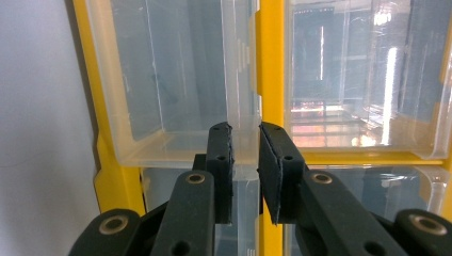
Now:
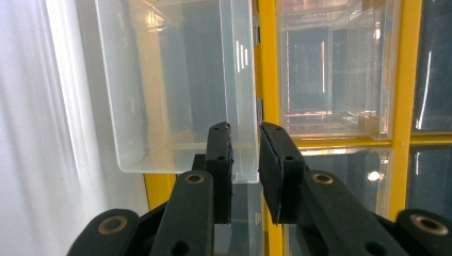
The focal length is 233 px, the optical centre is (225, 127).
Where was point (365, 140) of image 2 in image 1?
[406, 157]
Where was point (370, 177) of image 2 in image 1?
hidden
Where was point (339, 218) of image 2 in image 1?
on the gripper
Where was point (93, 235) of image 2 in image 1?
on the gripper
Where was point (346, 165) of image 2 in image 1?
[377, 191]
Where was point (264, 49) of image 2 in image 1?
[267, 20]
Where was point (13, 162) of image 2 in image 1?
out of view
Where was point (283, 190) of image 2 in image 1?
on the gripper
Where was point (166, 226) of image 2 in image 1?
on the gripper
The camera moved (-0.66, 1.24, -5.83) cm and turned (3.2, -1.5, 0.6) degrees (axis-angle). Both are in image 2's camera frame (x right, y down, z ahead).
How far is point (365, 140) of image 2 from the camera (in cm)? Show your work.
Match in image 1: (406, 157)
Lens distortion: small
Corrected for the turn = (406, 157) rotated by (-3.2, 1.5, -0.6) degrees = (418, 169)
Shift in x = 418 - 365 = 53 px
Pixels from centre = 418 - 225 = 193 px
Depth = (focal length · move right - pixels from centre · move ahead) / shift = (233 · (-0.66) - 193 · (-5.83)) / 53 = (-153.78 - (-1125.19)) / 53 = 971.41 / 53 = 18.3 cm
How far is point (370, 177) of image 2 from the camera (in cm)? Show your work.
Match in image 1: hidden, so can't triangulate
Estimated depth ≈ 18.5 cm
